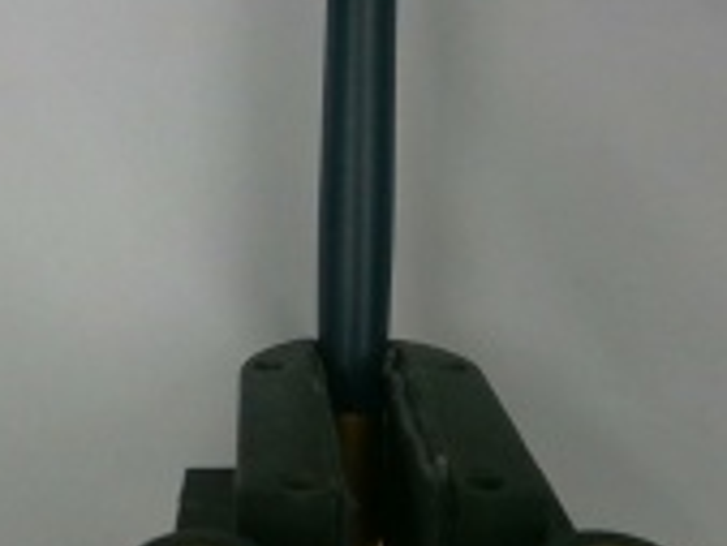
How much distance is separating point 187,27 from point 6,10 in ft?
0.077

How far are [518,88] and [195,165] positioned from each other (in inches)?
1.69

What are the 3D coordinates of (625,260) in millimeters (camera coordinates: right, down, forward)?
(34, -1, 127)

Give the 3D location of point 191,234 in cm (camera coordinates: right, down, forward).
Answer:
(-2.3, -0.5, 12.3)

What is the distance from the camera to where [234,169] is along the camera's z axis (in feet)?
0.403

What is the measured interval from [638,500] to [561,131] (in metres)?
0.050

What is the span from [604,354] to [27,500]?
0.080 meters

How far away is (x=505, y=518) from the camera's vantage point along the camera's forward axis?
7.1cm

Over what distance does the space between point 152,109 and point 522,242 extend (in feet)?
0.168

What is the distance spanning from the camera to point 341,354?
0.285 feet

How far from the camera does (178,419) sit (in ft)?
0.402

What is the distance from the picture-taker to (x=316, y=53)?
0.124 m

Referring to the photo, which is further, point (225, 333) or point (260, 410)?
point (225, 333)

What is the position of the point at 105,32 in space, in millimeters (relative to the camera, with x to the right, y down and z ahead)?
(-34, -31, 122)

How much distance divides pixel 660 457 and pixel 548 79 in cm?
5.2

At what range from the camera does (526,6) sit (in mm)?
126

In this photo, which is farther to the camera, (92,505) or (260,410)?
(92,505)

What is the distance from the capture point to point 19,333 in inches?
4.75

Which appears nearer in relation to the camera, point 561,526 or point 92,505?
point 561,526

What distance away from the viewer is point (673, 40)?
5.02 inches

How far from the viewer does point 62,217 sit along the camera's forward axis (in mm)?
121
